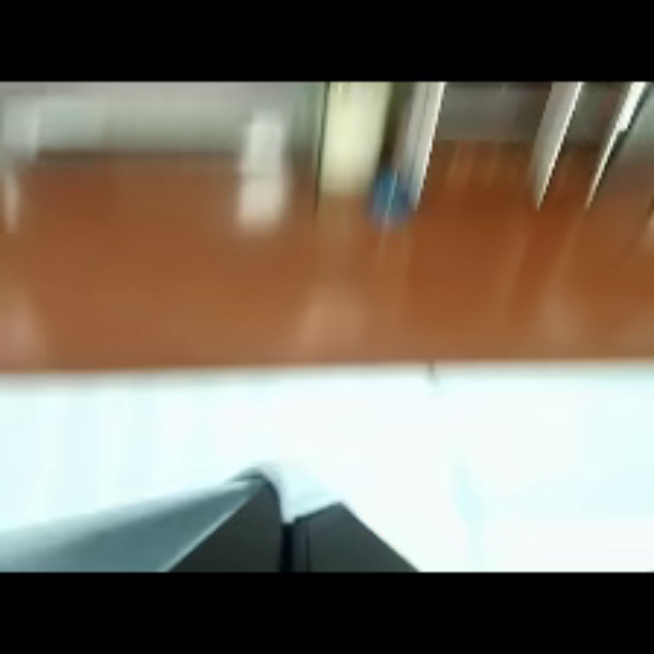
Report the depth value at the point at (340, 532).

15.1 centimetres

